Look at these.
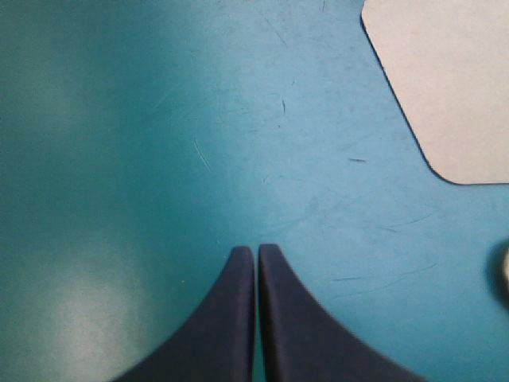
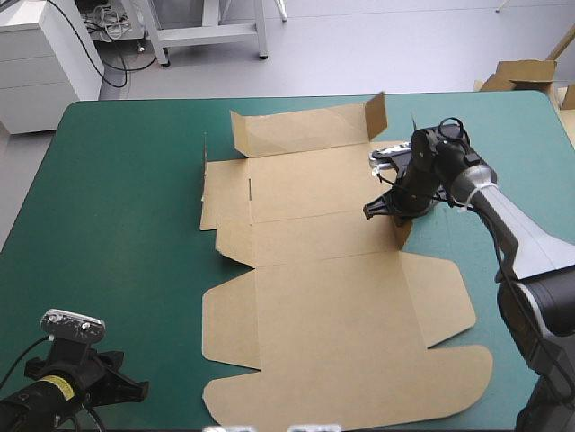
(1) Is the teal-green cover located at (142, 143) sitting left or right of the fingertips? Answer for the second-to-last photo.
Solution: Left
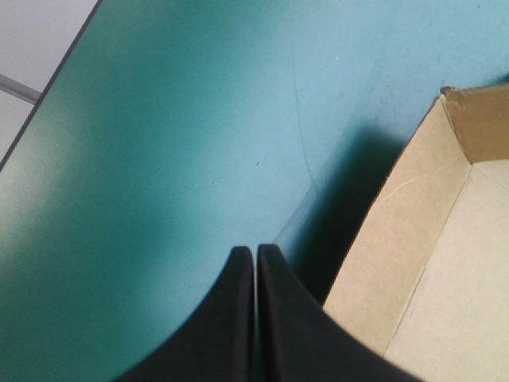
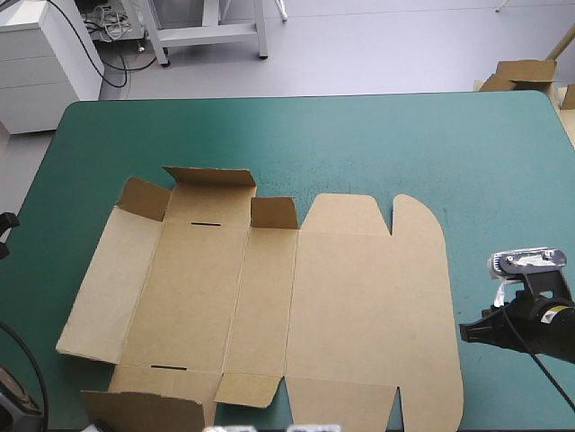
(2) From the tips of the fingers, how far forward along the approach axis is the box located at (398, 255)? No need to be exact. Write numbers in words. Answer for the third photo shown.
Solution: Sixteen centimetres
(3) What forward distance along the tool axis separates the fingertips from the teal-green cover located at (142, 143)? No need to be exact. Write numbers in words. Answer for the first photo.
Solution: Eleven centimetres
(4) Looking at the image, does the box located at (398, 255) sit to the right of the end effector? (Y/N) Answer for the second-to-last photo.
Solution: Y
